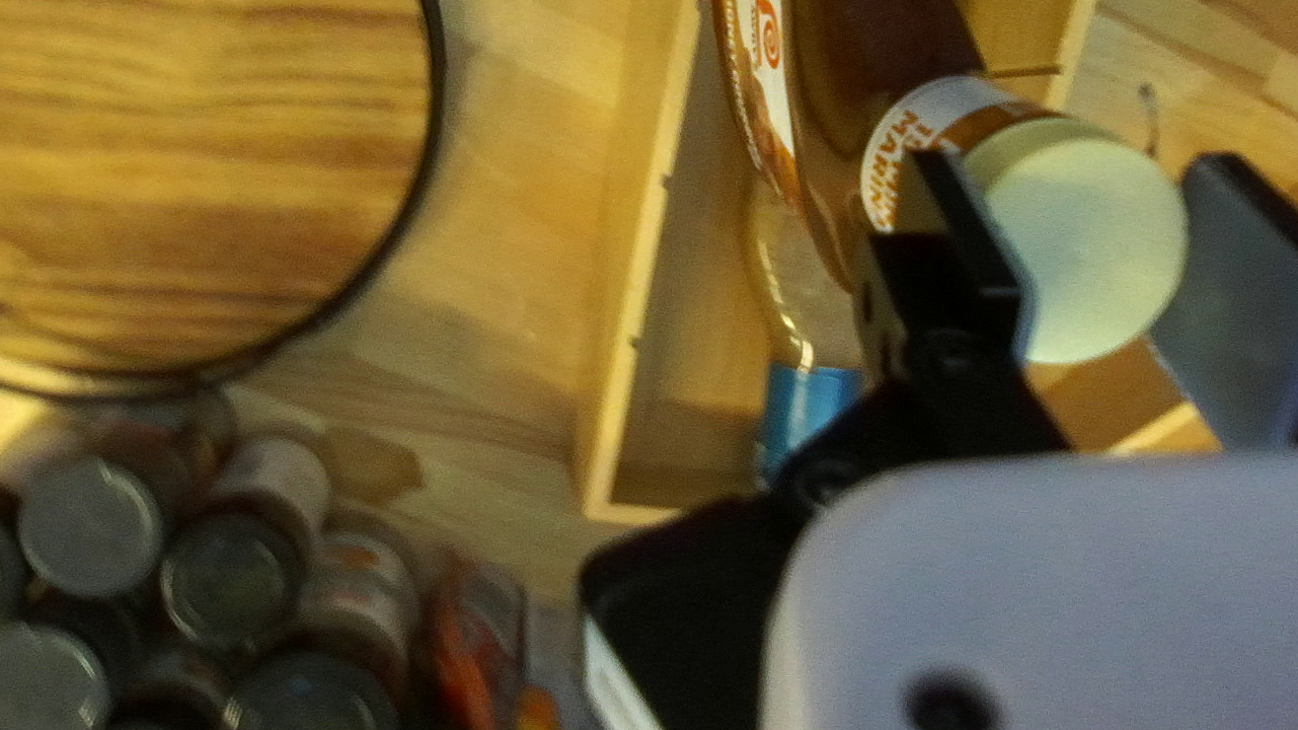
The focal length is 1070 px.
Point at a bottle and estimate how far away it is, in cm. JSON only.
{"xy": [238, 553], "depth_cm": 34.2}
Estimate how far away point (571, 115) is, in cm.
46.1
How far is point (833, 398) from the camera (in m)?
0.439
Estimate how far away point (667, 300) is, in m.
0.467
